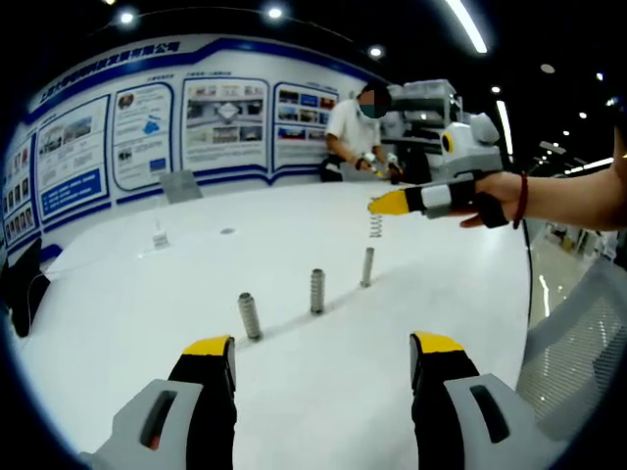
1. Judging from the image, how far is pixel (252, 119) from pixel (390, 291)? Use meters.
2.27 meters
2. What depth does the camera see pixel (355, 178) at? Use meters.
1.54 meters
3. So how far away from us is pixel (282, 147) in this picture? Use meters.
2.24 meters
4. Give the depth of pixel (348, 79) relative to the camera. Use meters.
2.36 meters
